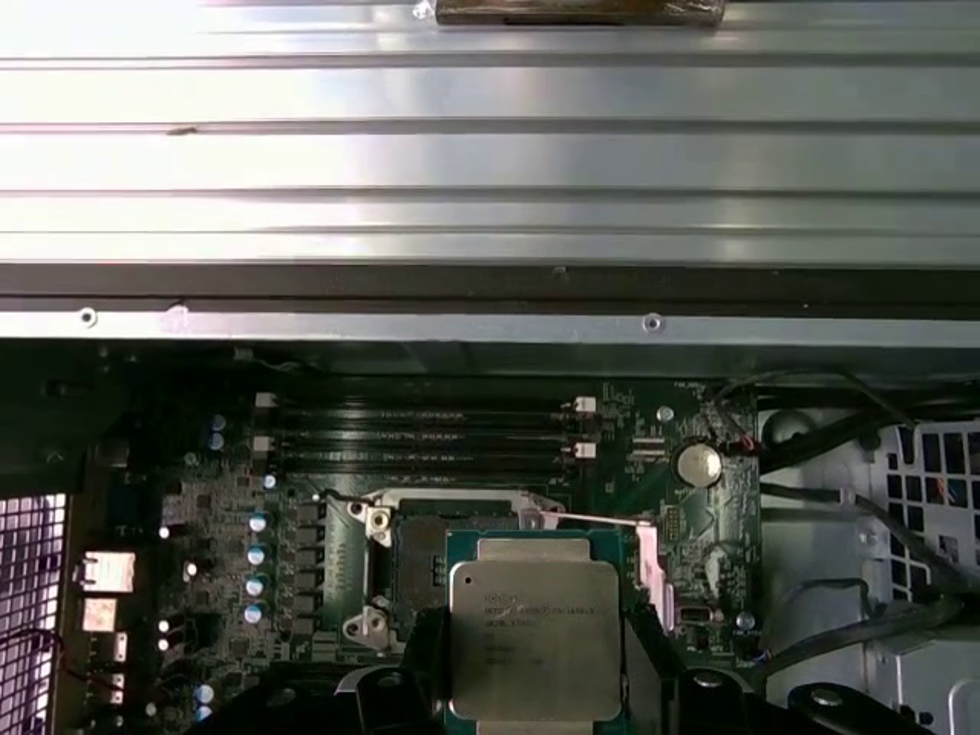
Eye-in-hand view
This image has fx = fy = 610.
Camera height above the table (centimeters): 31.1
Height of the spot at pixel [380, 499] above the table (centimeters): 2.1
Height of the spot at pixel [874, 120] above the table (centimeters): 0.0
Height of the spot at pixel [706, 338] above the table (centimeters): 16.8
